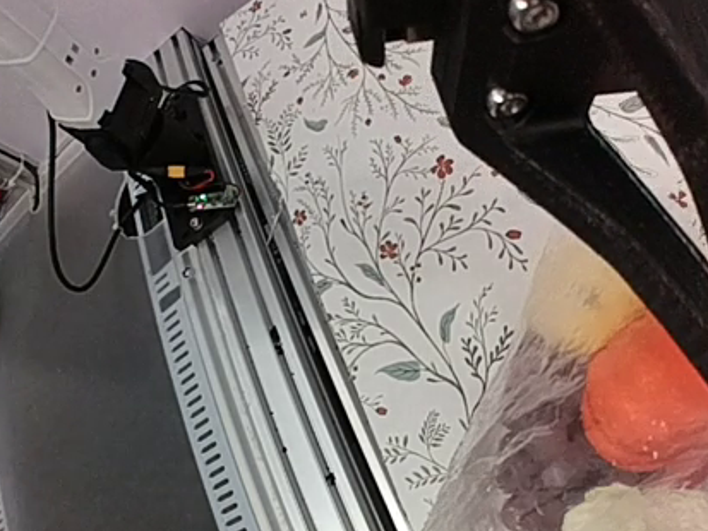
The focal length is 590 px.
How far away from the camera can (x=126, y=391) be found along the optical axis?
0.530m

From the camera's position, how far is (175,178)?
0.533 m

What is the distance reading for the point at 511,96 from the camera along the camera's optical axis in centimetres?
8.8

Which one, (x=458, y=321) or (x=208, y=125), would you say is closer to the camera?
(x=458, y=321)

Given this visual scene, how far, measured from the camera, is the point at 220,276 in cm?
51.6

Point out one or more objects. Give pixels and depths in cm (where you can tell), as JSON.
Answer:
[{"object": "pumpkin", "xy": [655, 399]}, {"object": "metal rail", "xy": [271, 478], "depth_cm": 42.8}]

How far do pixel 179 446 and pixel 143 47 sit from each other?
0.504 meters

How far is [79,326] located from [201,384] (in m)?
0.205

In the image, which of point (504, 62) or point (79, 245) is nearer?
point (504, 62)

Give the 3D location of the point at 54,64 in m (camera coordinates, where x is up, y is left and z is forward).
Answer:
(0.150, 0.218, 0.374)

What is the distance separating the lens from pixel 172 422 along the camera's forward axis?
1.614 feet

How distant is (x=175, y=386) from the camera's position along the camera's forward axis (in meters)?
0.502

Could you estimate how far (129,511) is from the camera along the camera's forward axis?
48.5 cm

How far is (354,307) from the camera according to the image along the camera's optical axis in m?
0.443

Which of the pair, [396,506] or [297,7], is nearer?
[396,506]

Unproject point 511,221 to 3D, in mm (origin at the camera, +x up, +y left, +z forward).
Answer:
(32, -112, 406)

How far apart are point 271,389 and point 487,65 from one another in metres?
0.402

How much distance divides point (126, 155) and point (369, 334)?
26.1 centimetres
